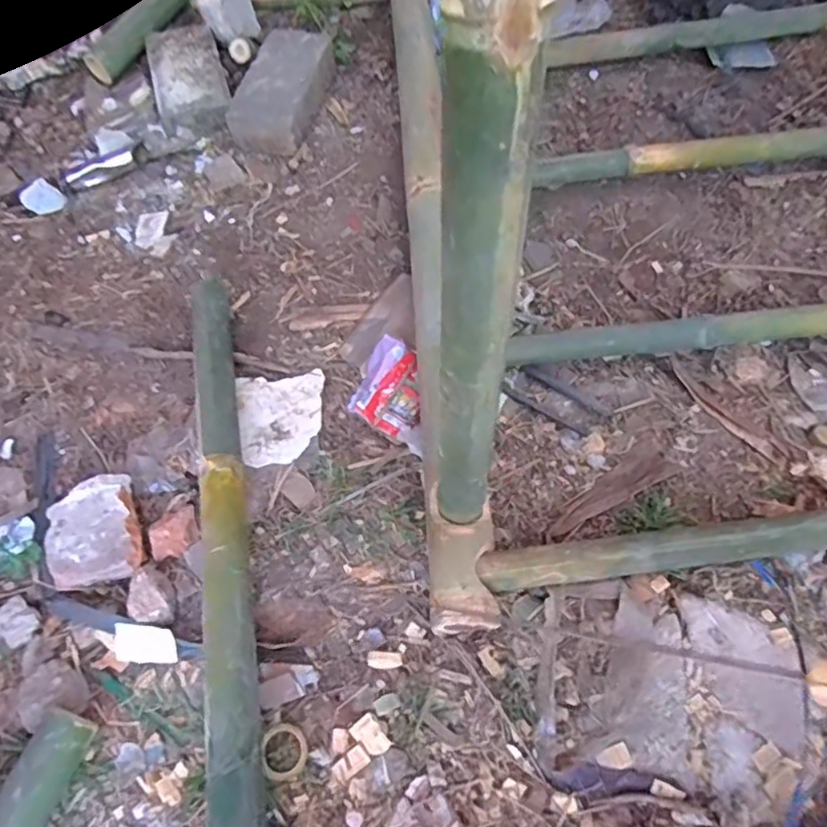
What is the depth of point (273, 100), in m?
0.883
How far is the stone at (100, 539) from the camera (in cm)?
60.6
